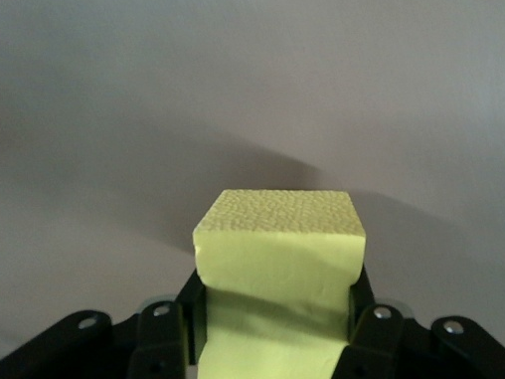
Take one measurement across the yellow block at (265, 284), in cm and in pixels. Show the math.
Physical span ≈ 5.2 cm
Edges: (205, 284), (352, 284)
Apparent span = 352 − 205 = 147 px
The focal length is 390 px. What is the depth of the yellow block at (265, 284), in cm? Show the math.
Depth = focal length × physical span / apparent span = 390 × 5.2 / 147 = 13.8 cm
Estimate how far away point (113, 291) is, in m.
0.247
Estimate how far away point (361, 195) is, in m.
0.217
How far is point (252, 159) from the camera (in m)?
0.218
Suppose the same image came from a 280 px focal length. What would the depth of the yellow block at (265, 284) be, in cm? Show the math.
Depth = focal length × physical span / apparent span = 280 × 5.2 / 147 = 9.9 cm
